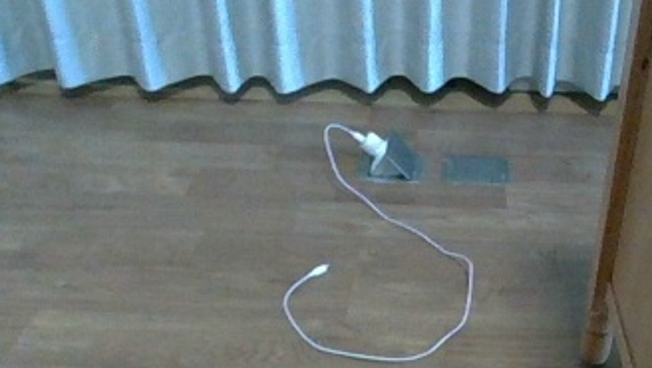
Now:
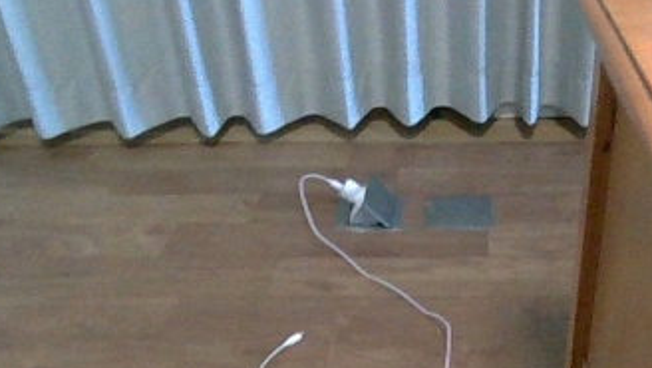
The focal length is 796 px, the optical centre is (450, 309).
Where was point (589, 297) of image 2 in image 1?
[618, 217]
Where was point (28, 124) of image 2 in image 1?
[50, 74]
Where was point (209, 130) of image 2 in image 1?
[230, 87]
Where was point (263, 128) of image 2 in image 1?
[284, 88]
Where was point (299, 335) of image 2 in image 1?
[323, 267]
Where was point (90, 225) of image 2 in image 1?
[115, 166]
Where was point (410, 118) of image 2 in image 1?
[429, 85]
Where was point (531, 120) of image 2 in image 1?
[547, 92]
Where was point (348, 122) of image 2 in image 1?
[368, 86]
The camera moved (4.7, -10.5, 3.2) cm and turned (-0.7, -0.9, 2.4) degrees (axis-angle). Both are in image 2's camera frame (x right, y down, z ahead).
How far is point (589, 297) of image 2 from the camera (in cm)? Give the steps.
Match in image 1: (618, 217)
Lens distortion: small
Corrected for the turn = (618, 217) rotated by (0.7, 0.9, -2.4) degrees = (627, 200)
Disparity in y = 200 - 297 = -97 px
Pixels from centre = 200 - 309 = -109 px
Depth = (focal length * move down - pixels from centre * move ahead) / disparity = (796 * (-10.5) - (-109) * 3.2) / (-97) = (-8358 - (-348.8)) / (-97) = -8009.2 / (-97) = 82.6 cm
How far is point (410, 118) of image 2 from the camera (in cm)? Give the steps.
Match in image 1: (429, 85)
Lens distortion: small
Corrected for the turn = (429, 85) rotated by (0.7, 0.9, -2.4) degrees = (432, 75)
Disparity in y = 75 - 118 = -43 px
Pixels from centre = 75 - 309 = -234 px
Depth = (focal length * move down - pixels from centre * move ahead) / disparity = (796 * (-10.5) - (-234) * 3.2) / (-43) = (-8358 - (-748.8)) / (-43) = -7609.2 / (-43) = 177.0 cm
